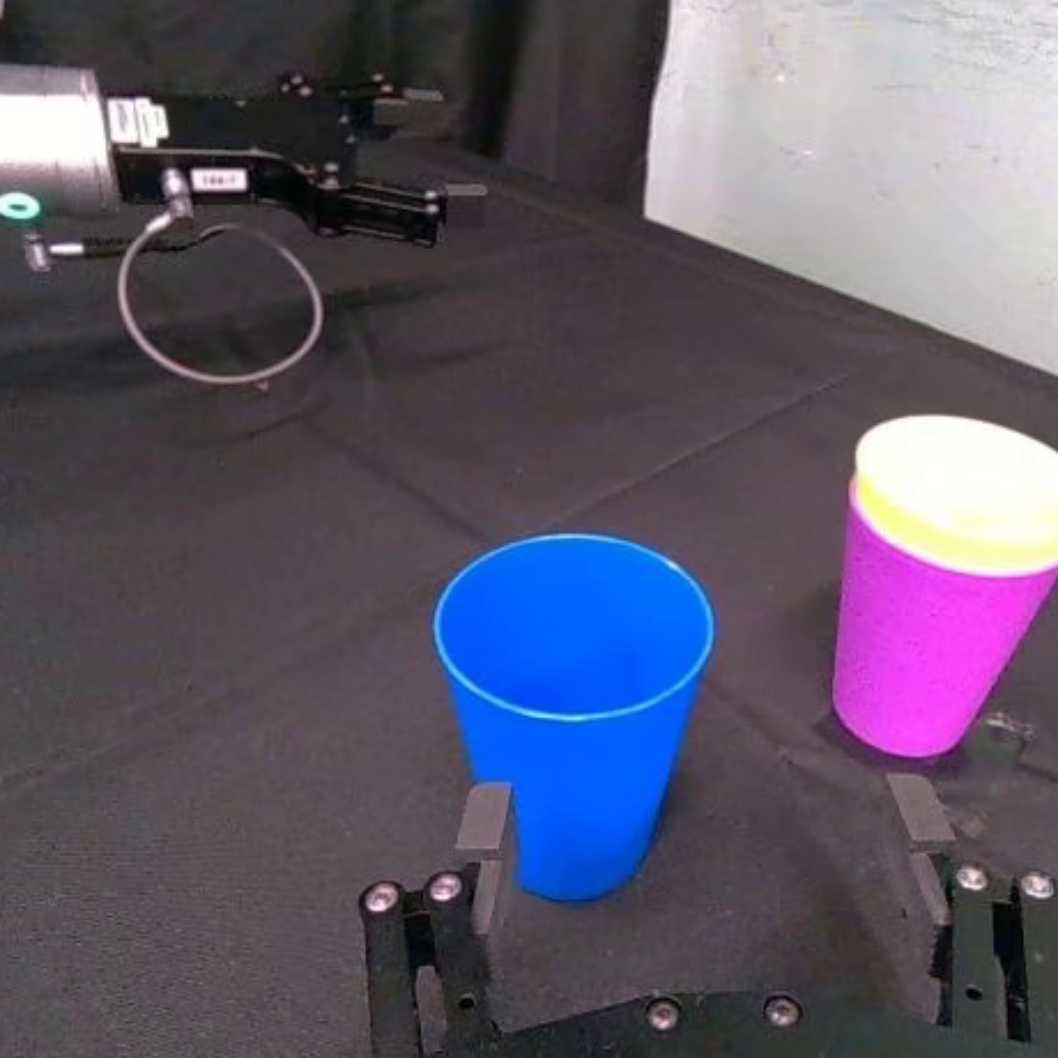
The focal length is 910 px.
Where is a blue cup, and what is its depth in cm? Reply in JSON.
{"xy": [573, 638], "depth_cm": 24.9}
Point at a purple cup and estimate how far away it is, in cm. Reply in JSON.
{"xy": [932, 633], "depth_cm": 24.7}
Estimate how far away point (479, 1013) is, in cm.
13.5
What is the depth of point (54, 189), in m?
0.350
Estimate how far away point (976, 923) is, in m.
0.146
